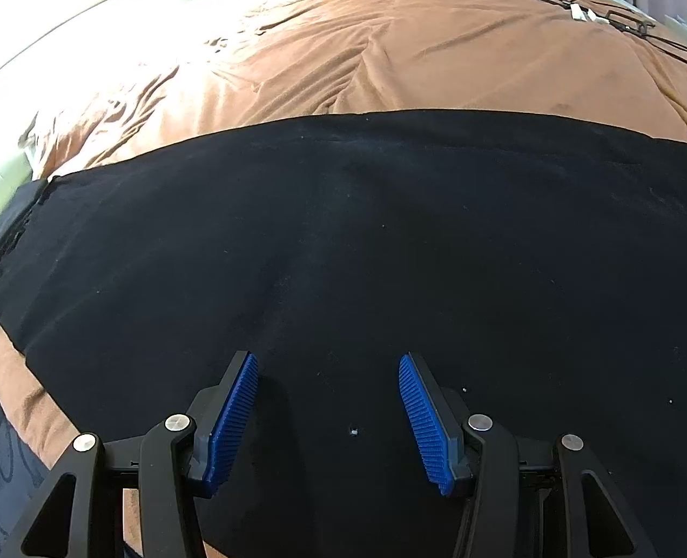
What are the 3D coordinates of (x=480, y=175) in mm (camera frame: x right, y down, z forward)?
(79, -59, 178)

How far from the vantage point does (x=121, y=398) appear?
5.82 inches

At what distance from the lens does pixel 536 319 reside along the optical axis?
0.12m

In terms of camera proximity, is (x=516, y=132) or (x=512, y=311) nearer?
(x=512, y=311)

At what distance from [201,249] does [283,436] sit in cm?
12.8

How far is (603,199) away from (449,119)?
12.0 cm

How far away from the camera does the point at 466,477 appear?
0.210 ft

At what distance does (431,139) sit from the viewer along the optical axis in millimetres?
208

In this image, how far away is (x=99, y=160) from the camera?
44.8 centimetres

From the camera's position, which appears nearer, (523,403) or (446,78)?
(523,403)

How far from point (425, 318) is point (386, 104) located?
8.82 inches

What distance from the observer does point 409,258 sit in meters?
0.16

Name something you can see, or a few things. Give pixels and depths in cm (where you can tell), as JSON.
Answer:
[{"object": "black cable", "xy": [684, 47]}, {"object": "brown bedspread", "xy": [386, 44], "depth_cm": 37.0}]

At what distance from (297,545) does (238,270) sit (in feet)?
0.46

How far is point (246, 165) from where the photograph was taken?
0.25 metres

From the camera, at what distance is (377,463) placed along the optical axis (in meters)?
0.11

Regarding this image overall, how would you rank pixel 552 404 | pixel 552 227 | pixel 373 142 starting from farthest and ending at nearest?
pixel 373 142, pixel 552 227, pixel 552 404

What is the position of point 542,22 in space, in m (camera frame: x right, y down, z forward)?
(0.300, -0.372, 0.327)
